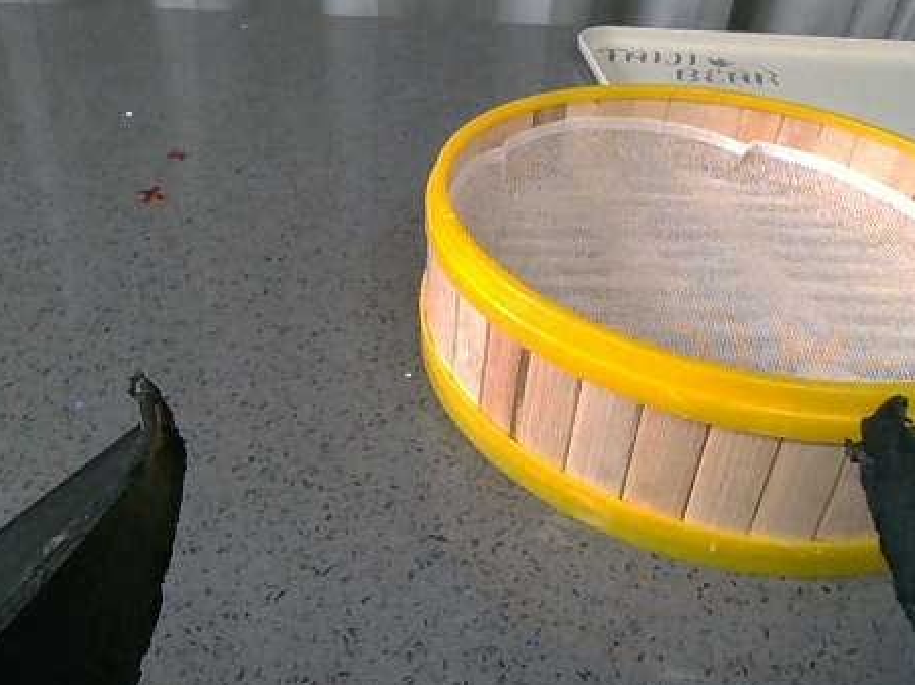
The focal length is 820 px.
Tell me the sideways offset of the steamer basket at (698, 460) relative to the end effector. I need it in mm.
Answer:
right 59 mm
Tell me the up/down offset of the steamer basket at (698, 460) relative to the end effector's line of sight in the wrist image. I need it in mm.
Answer:
down 81 mm
distance from camera to the steamer basket at (698, 460), in mm?
Answer:
around 214 mm
